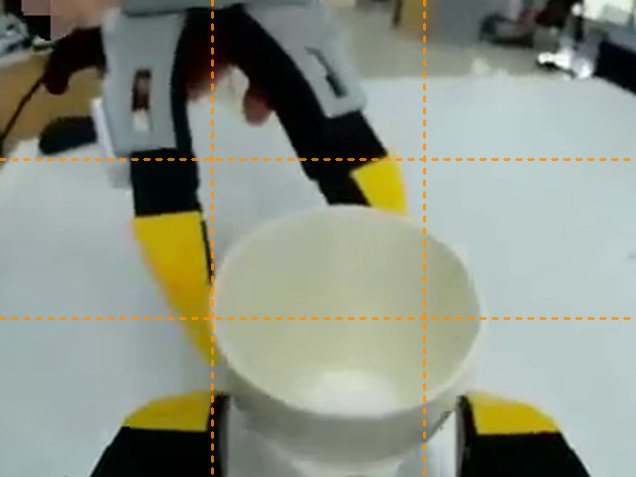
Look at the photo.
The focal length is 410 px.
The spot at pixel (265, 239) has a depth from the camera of twelve centimetres.
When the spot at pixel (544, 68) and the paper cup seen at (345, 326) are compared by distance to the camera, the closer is the paper cup seen at (345, 326).
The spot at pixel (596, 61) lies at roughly three hundred twelve centimetres from the camera.
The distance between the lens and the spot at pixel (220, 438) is nine centimetres.
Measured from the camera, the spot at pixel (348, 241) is thirteen centimetres away.
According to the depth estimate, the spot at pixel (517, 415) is nine centimetres from the camera.
